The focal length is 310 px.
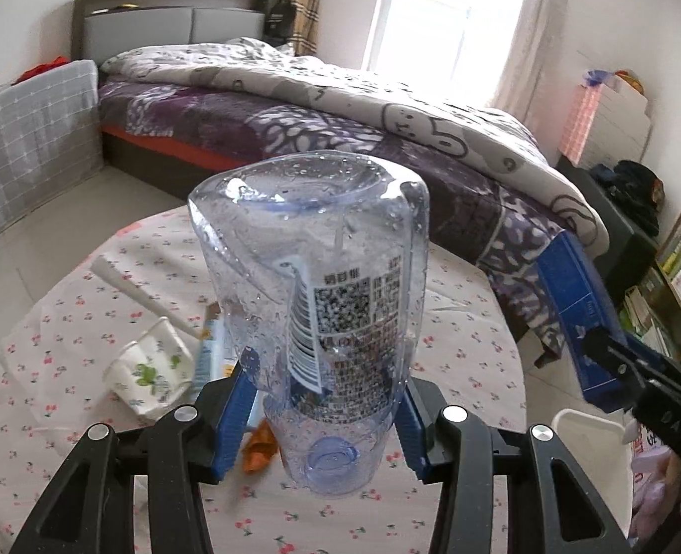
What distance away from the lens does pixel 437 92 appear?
7.023ft

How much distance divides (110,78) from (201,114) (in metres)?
0.93

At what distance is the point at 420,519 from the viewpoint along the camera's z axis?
206 mm

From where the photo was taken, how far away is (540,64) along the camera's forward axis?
1.50 metres

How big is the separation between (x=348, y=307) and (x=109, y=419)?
11.33 inches

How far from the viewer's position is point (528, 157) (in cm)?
56.8

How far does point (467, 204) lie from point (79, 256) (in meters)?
1.00

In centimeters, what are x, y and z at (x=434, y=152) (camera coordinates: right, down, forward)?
(20.8, -26.9, 61.1)

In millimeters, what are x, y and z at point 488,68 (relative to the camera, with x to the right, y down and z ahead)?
(1201, -1648, 1813)

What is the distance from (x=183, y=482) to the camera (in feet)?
0.15

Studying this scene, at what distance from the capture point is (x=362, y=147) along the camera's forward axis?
56.4 cm

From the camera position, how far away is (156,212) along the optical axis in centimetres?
86.3

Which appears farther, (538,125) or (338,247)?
(538,125)

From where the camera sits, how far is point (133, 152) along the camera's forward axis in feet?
2.92

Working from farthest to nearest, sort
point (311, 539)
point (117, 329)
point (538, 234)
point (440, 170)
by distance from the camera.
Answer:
point (440, 170)
point (538, 234)
point (117, 329)
point (311, 539)

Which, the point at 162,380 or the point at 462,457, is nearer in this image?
the point at 462,457

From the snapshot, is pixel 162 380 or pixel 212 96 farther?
pixel 212 96

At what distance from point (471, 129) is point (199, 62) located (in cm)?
137.2

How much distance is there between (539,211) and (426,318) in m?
0.40

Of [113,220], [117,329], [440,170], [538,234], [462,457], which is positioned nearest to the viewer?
[462,457]

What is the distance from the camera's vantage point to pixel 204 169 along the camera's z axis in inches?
29.26

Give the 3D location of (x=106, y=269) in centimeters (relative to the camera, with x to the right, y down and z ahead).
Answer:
(-30.9, -1.2, 32.1)

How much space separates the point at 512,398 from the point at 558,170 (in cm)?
234.8
